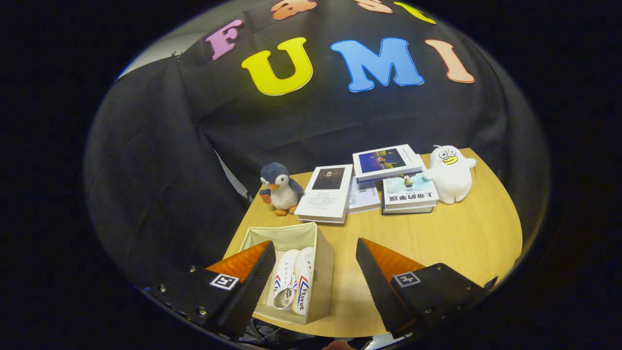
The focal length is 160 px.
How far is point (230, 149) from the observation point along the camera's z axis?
906 millimetres

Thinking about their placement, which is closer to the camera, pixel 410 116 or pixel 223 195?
pixel 410 116

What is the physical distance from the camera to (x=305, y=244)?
38.2 cm

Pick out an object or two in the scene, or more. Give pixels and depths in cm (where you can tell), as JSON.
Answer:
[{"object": "box", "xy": [323, 262], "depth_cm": 30.6}, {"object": "white duck", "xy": [451, 172], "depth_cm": 34.5}, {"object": "table", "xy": [462, 233]}, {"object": "penguin", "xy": [281, 189], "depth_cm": 55.7}]

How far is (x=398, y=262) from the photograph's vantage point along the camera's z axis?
88 millimetres

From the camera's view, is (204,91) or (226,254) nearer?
(226,254)

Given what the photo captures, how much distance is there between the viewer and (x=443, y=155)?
1.221 ft

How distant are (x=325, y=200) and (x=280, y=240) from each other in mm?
216

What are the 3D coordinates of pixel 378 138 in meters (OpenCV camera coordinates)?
(0.308, -0.241, 0.713)

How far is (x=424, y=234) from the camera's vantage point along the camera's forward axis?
358 mm

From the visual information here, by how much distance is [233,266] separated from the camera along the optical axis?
8.8 cm

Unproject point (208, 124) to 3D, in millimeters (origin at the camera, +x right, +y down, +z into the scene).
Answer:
(-683, -419, 793)

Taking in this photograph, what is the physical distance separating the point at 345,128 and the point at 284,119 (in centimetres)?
30.7

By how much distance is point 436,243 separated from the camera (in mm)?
317

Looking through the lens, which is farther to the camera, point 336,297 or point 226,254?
point 226,254

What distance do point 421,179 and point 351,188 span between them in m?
0.257

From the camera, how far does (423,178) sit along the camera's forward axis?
17.32 inches

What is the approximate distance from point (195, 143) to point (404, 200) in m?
1.128
